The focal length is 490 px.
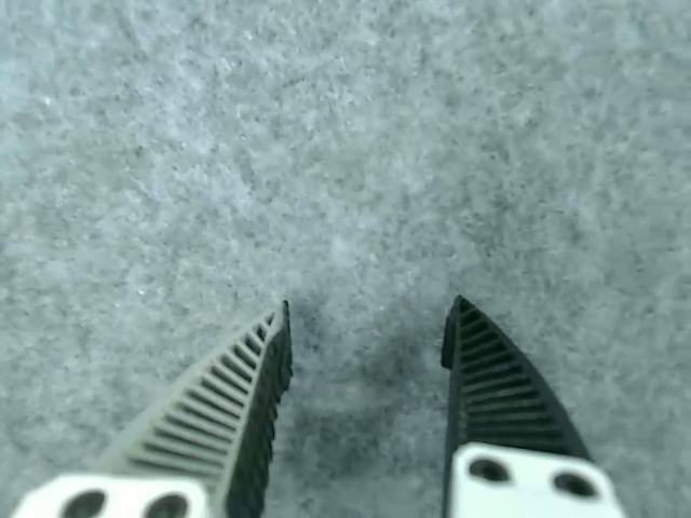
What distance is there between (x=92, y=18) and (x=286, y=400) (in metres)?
0.09

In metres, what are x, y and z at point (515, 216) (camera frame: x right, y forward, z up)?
(0.040, 0.108, 0.009)

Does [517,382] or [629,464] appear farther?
[629,464]

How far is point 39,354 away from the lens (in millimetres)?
101

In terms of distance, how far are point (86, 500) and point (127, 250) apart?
0.157 ft

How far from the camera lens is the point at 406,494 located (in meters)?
0.12

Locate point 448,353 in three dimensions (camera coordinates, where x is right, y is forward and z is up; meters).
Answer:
(0.024, 0.104, -0.020)

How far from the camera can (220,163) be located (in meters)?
0.10

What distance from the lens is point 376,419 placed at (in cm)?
11.4

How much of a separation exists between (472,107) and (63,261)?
89mm

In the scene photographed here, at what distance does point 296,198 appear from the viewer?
101mm

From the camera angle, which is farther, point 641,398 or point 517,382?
point 641,398

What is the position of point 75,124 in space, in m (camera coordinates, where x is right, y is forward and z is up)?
(-0.049, 0.093, 0.025)

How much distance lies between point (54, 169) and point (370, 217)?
0.06 m

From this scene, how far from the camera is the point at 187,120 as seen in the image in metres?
0.10

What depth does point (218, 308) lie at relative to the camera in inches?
4.11

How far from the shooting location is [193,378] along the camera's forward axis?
91mm

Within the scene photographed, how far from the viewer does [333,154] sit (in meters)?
0.10

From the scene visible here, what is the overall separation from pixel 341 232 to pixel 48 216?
58mm

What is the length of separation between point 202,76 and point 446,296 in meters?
0.07
